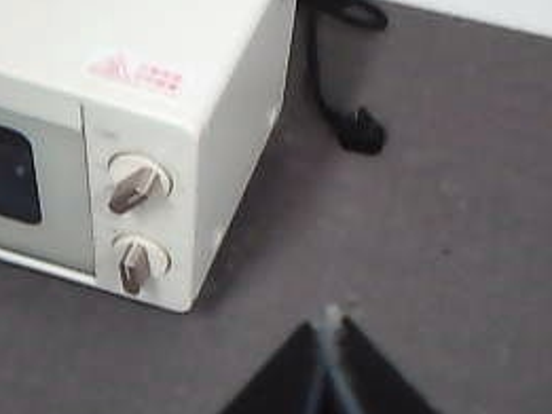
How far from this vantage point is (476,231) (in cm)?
73.8

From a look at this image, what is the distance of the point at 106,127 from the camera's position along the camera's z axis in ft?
1.67

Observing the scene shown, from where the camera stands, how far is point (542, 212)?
2.489 ft

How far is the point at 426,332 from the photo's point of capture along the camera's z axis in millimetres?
674

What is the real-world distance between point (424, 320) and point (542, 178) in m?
0.19

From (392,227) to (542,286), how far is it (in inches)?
4.77

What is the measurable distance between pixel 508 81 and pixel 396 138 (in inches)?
5.54

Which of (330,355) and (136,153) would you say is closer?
(330,355)

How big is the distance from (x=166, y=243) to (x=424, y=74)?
1.202 feet

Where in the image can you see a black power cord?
[360, 136]

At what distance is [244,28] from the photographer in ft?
1.79

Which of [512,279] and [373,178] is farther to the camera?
[373,178]

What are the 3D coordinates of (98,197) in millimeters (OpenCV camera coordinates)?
(-102, -6, 557)

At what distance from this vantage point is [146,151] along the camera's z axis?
1.682ft

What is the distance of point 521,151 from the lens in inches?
31.52

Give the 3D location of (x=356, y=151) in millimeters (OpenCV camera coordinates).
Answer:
(66, -46, 777)

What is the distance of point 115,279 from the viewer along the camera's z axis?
24.29 inches

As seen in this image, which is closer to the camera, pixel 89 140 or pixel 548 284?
pixel 89 140
